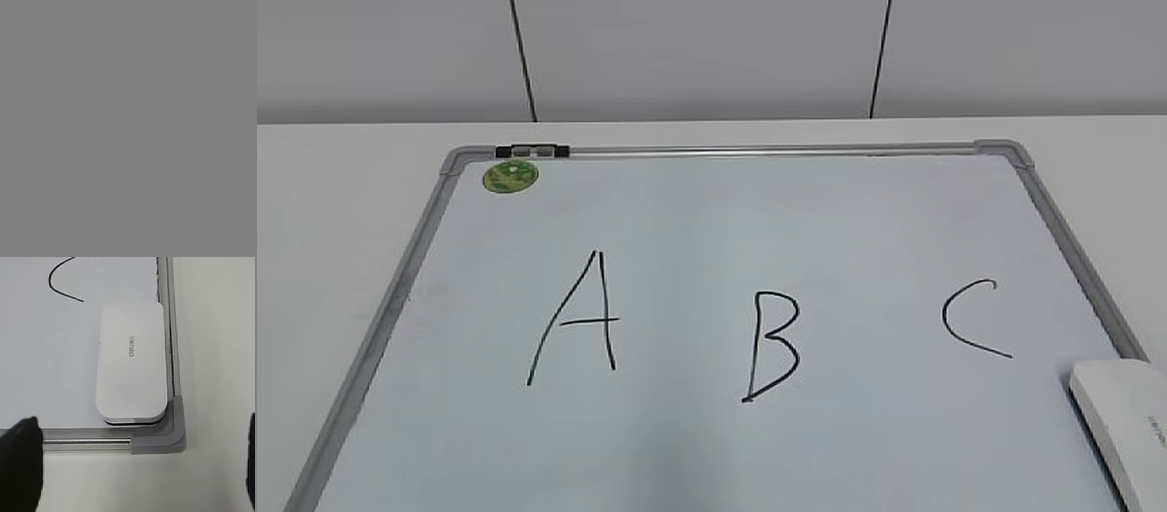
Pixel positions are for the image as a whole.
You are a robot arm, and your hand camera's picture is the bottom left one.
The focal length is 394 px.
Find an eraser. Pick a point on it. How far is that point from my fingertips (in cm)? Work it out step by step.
Where the fingertips would meet: at (143, 442), depth ≈ 12.1 cm
Eraser: at (130, 362), depth ≈ 34.6 cm
Forward = object depth - fingertip depth = 34.6 - 12.1 = 22.5 cm
Right of the fingertips ≈ -1.4 cm
Down from the fingertips ≈ -2.3 cm
Straight-line distance = sqrt(forward^2 + right^2 + down^2) = sqrt(22.5^2 + (-1.4)^2 + (-2.3)^2) = 22.7 cm
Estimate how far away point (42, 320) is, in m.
0.415
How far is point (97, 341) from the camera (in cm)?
39.8
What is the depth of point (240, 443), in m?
0.338
